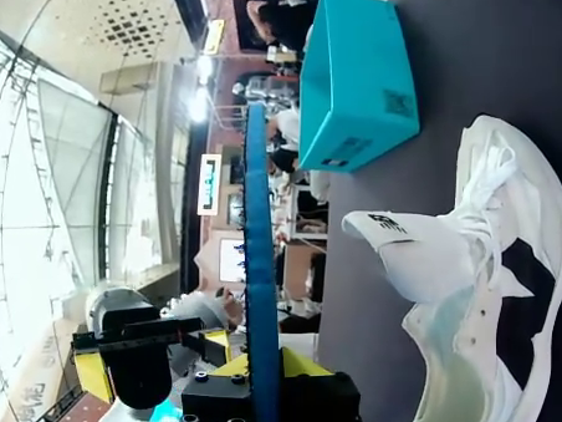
The actual distance between the spot at (115, 247) and the spot at (133, 242) is close to 0.54 metres.
From the spot at (340, 47) to the spot at (294, 217) it is 2.35 metres.
The spot at (340, 47) is at a depth of 0.34 metres.
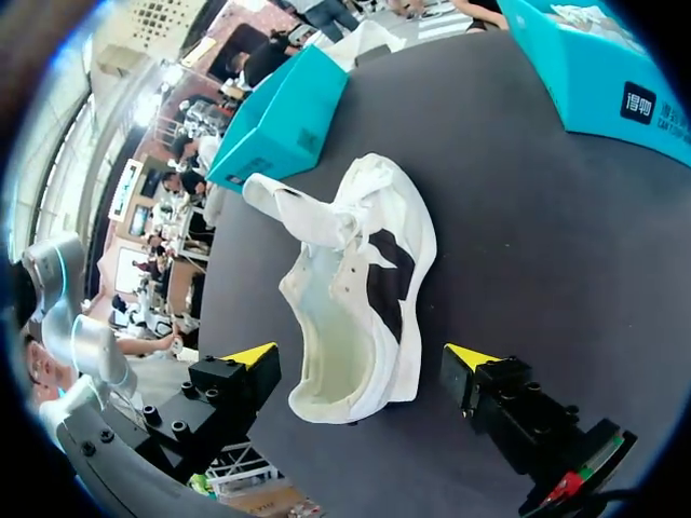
The actual distance between the spot at (435, 223) and the spot at (547, 277) is close to 0.13 metres.
From the spot at (272, 138) to the tongue near (286, 200) it is 0.28 metres.
The tongue near (286, 200) is at a depth of 0.13 metres.
